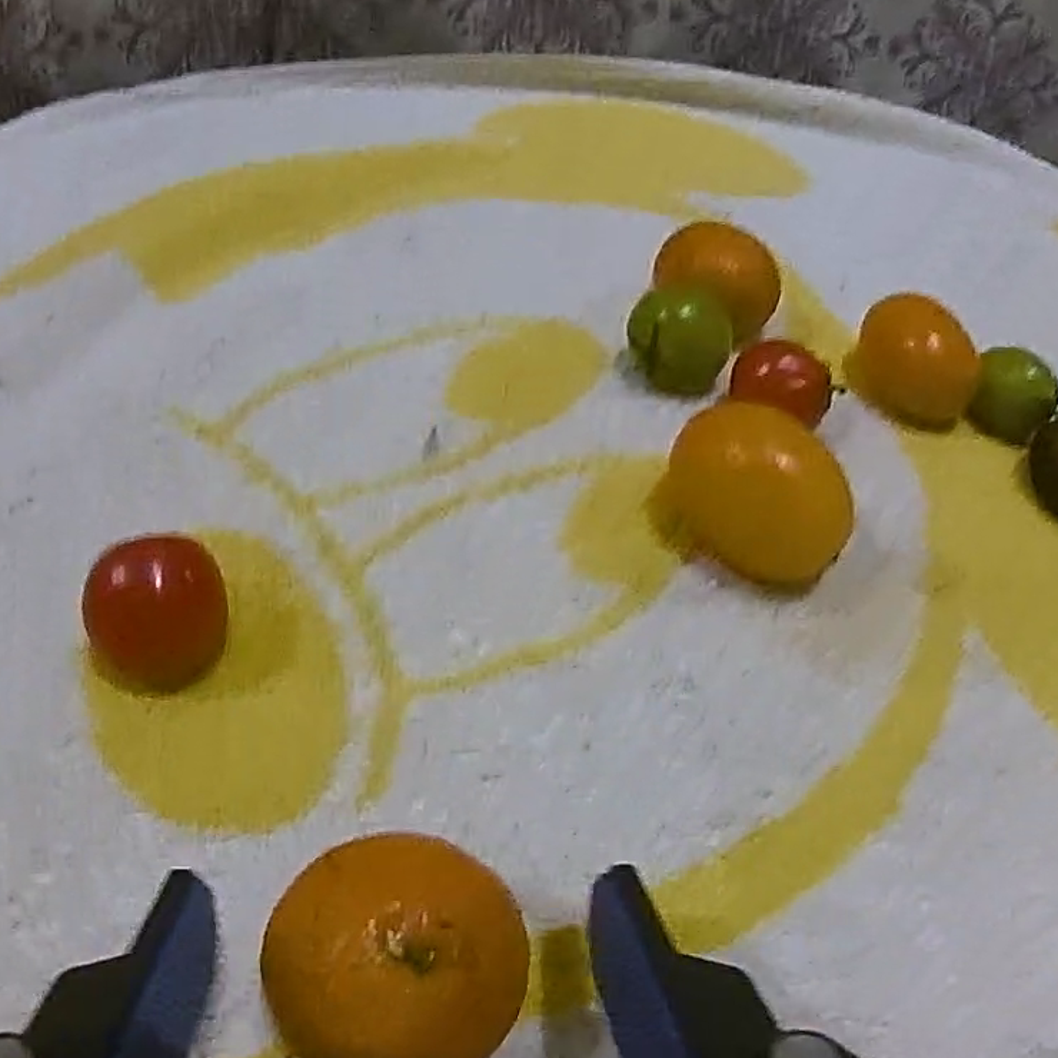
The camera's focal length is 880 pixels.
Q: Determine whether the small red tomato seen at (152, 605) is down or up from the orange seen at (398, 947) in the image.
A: up
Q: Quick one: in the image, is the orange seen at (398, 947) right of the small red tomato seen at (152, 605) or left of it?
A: right
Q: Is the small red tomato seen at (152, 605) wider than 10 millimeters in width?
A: yes
